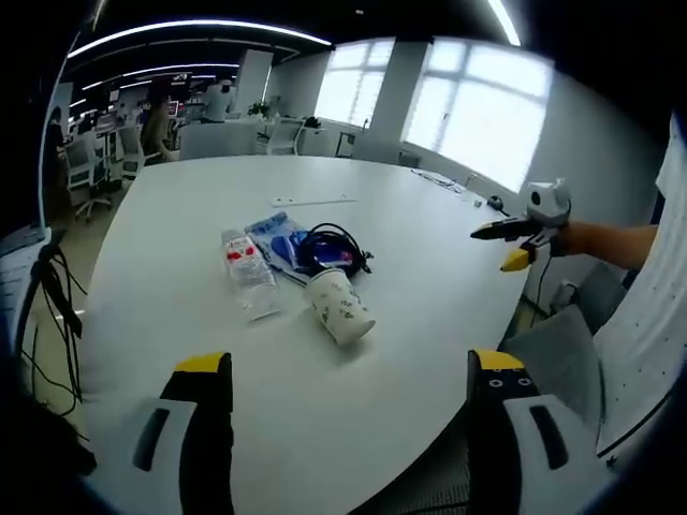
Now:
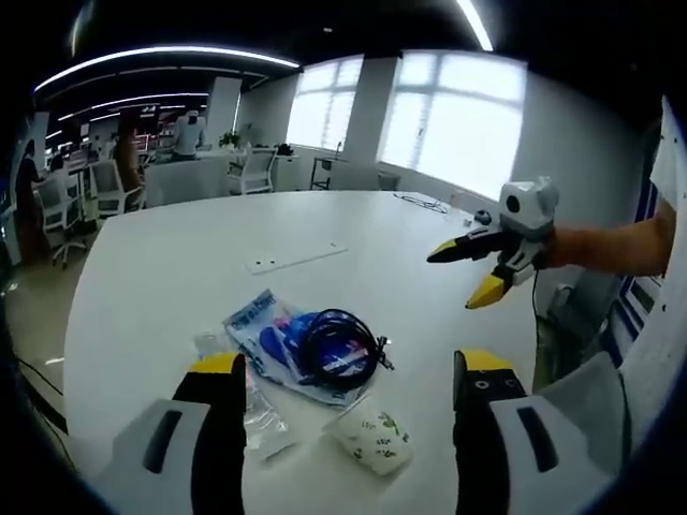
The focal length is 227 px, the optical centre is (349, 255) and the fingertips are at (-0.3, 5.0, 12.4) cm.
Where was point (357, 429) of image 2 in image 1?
[328, 289]
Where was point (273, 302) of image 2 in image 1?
[286, 221]
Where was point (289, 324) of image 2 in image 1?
[296, 234]
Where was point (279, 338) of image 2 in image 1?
[287, 244]
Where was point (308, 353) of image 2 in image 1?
[306, 251]
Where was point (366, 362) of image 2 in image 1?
[350, 266]
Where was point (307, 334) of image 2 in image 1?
[307, 239]
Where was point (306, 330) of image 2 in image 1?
[306, 237]
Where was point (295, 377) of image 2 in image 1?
[293, 266]
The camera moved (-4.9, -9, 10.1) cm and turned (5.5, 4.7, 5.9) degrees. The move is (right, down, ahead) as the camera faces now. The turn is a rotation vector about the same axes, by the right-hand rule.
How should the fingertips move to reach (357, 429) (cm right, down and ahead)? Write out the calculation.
In image 1: (328, 289)
Lens distortion: too large to triangulate
Depth by eye ≈ 16.2 cm
Right of the camera ≈ 0.7 cm
Down from the camera ≈ 15.9 cm
From the fingertips = (right, down, depth) - fingertips = (0.7, 15.9, 16.2) - (-0.3, 5.0, 12.4) = (1.0, 10.9, 3.8) cm
Between the fingers? no
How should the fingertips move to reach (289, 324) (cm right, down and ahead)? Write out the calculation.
In image 1: (296, 234)
Lens distortion: too large to triangulate
Depth by eye ≈ 30.8 cm
Right of the camera ≈ -8.7 cm
Down from the camera ≈ 9.9 cm
From the fingertips = (right, down, depth) - fingertips = (-8.7, 9.9, 30.8) - (-0.3, 5.0, 12.4) = (-8.4, 4.9, 18.4) cm
Between the fingers? no
